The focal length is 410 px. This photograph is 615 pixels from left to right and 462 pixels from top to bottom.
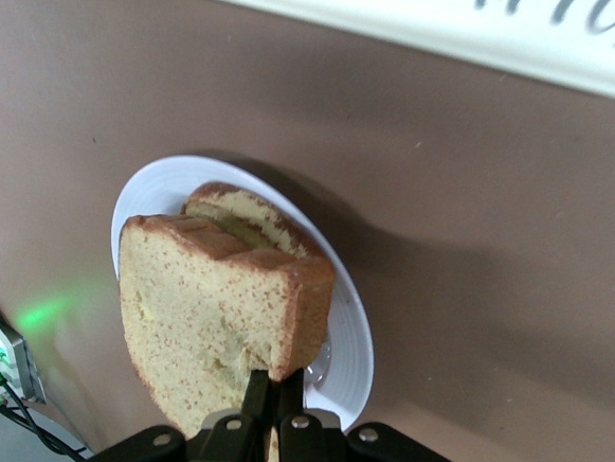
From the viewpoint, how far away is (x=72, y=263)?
43.8 cm

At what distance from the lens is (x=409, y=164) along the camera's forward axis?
209 millimetres

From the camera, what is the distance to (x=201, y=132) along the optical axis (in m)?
0.272

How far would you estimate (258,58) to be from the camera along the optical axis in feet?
0.754

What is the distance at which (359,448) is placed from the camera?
104mm

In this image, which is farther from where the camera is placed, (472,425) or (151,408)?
(151,408)

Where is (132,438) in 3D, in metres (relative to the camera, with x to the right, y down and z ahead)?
(-0.047, 0.056, 0.108)

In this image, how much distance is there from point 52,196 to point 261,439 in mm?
382

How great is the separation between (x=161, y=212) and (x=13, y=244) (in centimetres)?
34.5

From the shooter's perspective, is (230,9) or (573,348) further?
(230,9)

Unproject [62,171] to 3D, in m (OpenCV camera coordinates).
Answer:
(-0.226, -0.055, 0.376)

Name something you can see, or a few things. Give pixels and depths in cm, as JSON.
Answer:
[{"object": "plate", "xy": [355, 339], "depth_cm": 22.9}, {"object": "slice", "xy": [202, 314], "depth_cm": 17.4}]

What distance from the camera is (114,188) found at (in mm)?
345

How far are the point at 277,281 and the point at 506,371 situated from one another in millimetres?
160

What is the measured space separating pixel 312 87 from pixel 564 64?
0.115 m

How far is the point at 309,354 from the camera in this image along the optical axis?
0.150 metres

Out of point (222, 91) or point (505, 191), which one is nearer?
point (505, 191)

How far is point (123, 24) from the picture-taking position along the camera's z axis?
27.1 cm
